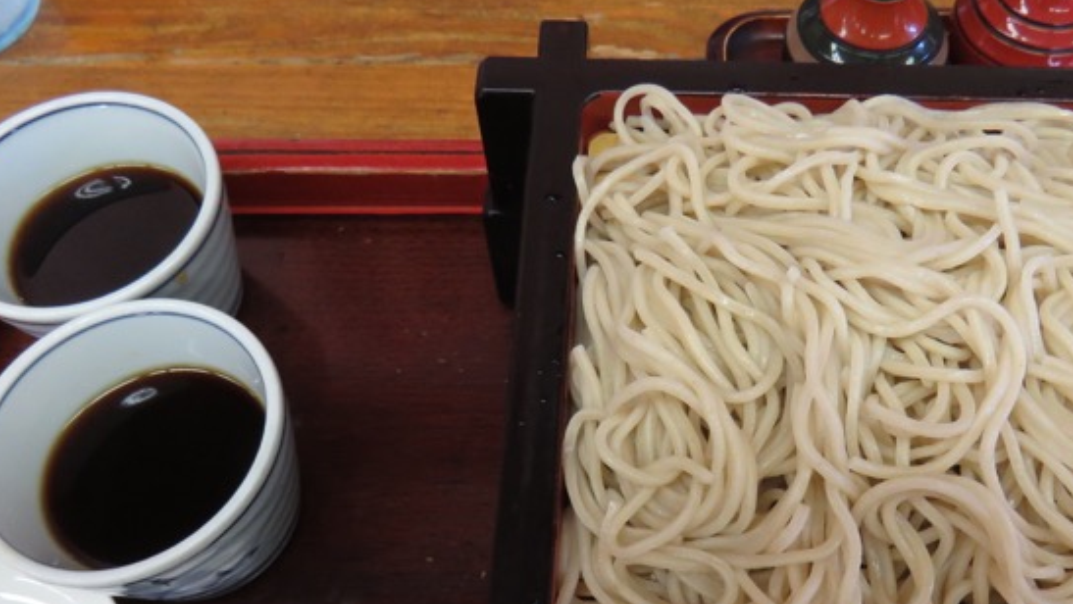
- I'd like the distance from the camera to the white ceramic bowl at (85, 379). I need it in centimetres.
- Its depth is about 35.8 centimetres.
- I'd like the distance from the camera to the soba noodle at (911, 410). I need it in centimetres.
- Its depth is about 32.6 centimetres.
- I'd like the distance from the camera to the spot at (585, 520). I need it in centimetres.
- Its depth is about 31.6 centimetres.
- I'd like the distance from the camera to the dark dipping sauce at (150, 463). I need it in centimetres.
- Its depth is about 36.1 centimetres.
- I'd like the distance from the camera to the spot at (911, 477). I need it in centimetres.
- Its depth is about 31.1 centimetres.
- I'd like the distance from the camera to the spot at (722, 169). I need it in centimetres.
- Its depth is about 35.4 centimetres.
